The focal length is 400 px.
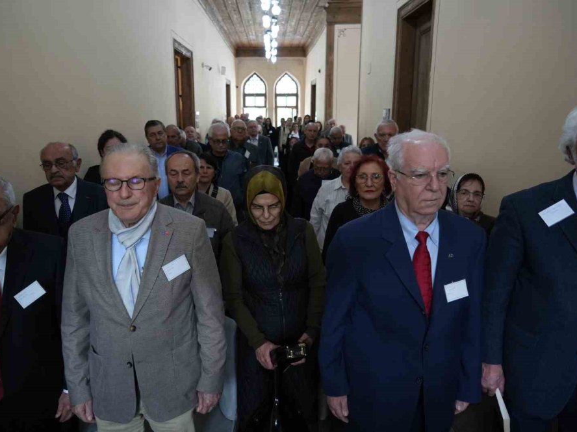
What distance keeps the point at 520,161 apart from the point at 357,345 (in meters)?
1.98

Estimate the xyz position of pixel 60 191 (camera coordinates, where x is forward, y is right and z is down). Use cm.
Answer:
(277, -161, -18)

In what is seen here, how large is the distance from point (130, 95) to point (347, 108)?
7740mm

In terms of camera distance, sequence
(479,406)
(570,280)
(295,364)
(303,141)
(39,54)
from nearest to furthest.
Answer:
(570,280) → (295,364) → (479,406) → (39,54) → (303,141)

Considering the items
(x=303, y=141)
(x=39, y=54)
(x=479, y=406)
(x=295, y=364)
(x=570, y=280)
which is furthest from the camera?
(x=303, y=141)

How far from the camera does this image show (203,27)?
10642mm

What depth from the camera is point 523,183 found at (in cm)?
284

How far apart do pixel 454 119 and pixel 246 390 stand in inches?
121

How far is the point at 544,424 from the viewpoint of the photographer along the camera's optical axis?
1.77m

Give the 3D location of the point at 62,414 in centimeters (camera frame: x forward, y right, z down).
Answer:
(188, -108, 95)

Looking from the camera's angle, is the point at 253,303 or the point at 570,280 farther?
the point at 253,303

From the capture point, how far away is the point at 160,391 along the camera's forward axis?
1.69m

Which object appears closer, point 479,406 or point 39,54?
point 479,406

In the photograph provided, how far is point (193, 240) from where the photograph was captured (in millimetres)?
1693

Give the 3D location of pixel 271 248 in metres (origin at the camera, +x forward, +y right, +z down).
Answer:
(2.16, -0.09, 0.17)

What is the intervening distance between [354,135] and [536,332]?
11322 millimetres

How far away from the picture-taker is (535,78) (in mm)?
2723

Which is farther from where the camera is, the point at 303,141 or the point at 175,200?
the point at 303,141

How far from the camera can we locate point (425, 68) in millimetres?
4897

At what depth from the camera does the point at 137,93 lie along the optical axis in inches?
221

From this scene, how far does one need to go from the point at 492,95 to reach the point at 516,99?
1.08 ft

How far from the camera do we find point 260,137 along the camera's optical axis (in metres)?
7.31

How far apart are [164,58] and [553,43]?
6.12 meters
